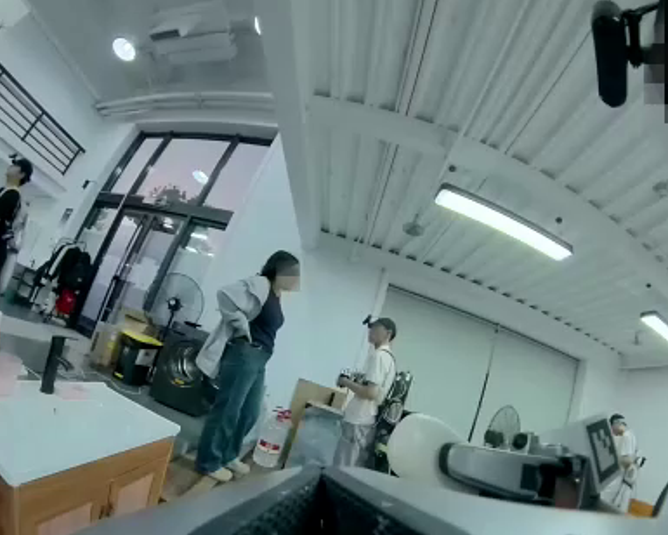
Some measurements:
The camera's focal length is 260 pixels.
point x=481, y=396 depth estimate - 303cm
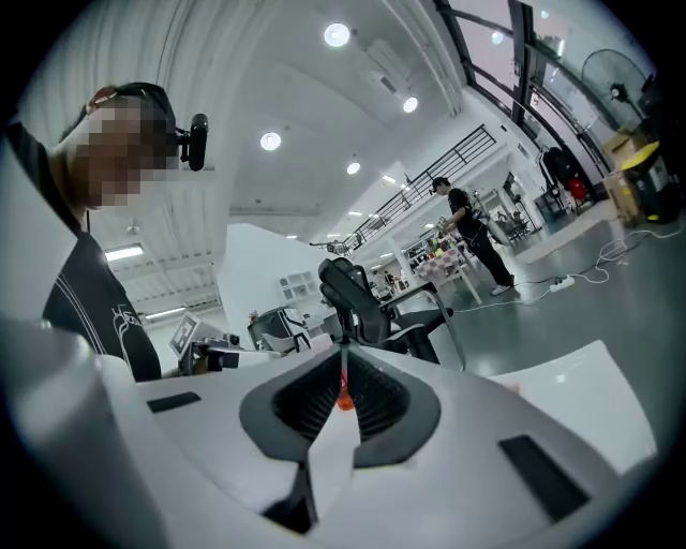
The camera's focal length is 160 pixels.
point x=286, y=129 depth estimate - 349cm
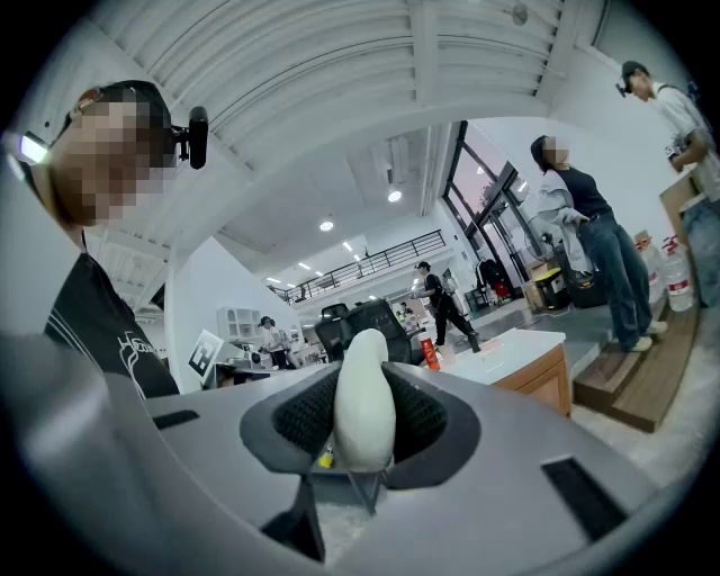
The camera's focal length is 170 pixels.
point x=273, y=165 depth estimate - 131cm
